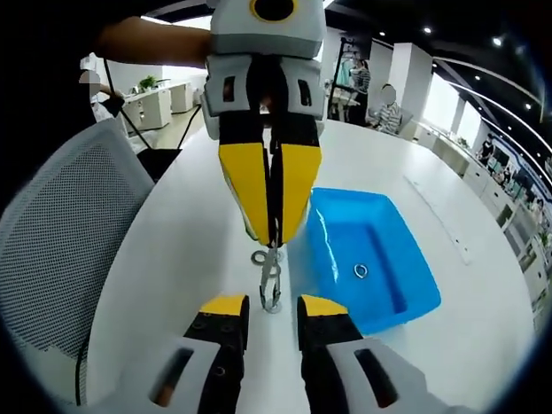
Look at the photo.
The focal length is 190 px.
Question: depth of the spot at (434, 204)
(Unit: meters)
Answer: Approx. 0.343 meters

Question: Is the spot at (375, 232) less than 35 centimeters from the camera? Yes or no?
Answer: Yes

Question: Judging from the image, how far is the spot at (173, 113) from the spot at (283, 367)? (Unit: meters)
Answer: Approx. 4.511 meters

